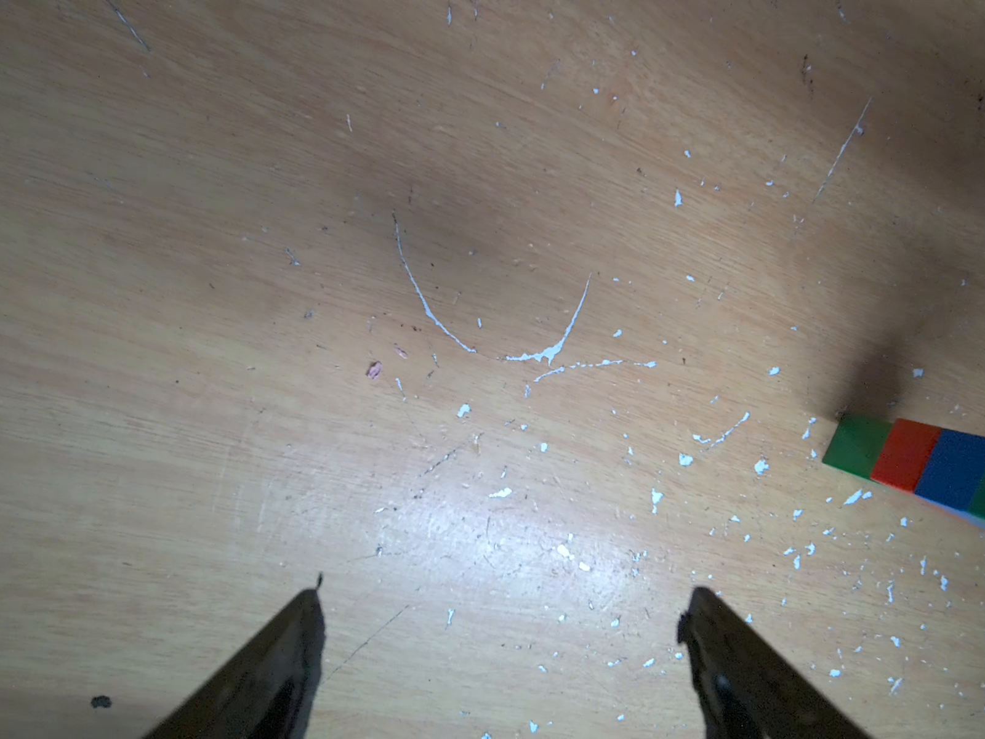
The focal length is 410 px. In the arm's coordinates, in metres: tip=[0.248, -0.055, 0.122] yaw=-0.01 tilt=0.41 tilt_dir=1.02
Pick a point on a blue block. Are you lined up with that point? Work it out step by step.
Blue block: pixel (959, 460)
Spot straight below the gripper: (439, 450)
Error right in the picture ≈ 0.221 m
Error up in the picture ≈ 0.004 m
Picture right, in the arm's axes = (cos(yaw), sin(yaw)) = (cos(-0.01), sin(-0.01)) = (1.000, -0.010)
Picture up, in the arm's axes = (-sin(yaw), cos(yaw)) = (0.010, 1.000)
Move = error right × picture right + error up × picture up = 0.221 × (1.000, -0.010) + 0.004 × (0.010, 1.000) = (0.221, 0.002) m
New position = tip + move = (0.248, -0.055) + (0.221, 0.002) = (0.469, -0.053) m
Distance to move = √(0.221² + 0.002²) = 0.221 m
Lined up (within 0.02 m)? 0.221 ≥ 0.02, so no
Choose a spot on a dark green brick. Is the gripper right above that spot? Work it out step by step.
Dark green brick: pixel (860, 435)
Spot straight below the gripper: (439, 450)
Error right in the picture ≈ 0.239 m
Error up in the picture ≈ 0.000 m
Picture right, in the arm's axes = (cos(yaw), sin(yaw)) = (cos(-0.01), sin(-0.01)) = (1.000, -0.010)
Picture up, in the arm's axes = (-sin(yaw), cos(yaw)) = (0.010, 1.000)
Move = error right × picture right + error up × picture up = 0.239 × (1.000, -0.010) + 0.000 × (0.010, 1.000) = (0.239, -0.002) m
New position = tip + move = (0.248, -0.055) + (0.239, -0.002) = (0.487, -0.057) m
Distance to move = √(0.239² + (-0.002)²) = 0.239 m
Lined up (within 0.02 m)? 0.239 ≥ 0.02, so no
